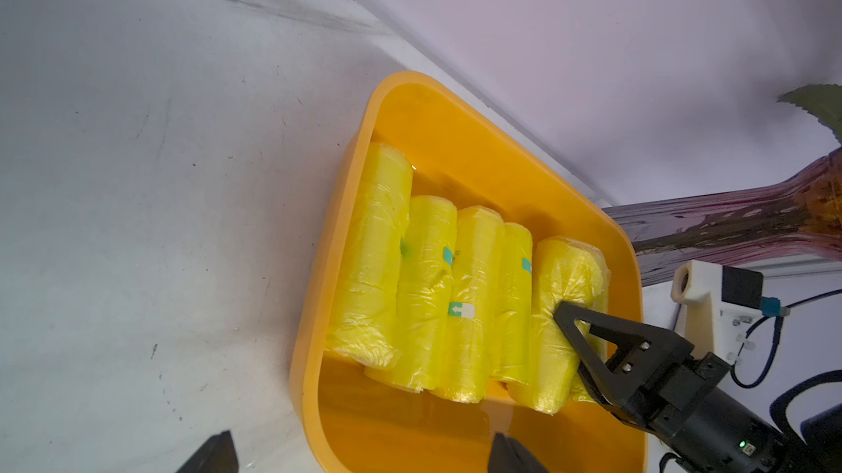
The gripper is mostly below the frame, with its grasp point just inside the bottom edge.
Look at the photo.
**how far forward along the tool axis is the yellow roll near <361, 331> relative to the finger tips
I need it in mm. Roughly is fine.**
roughly 94 mm

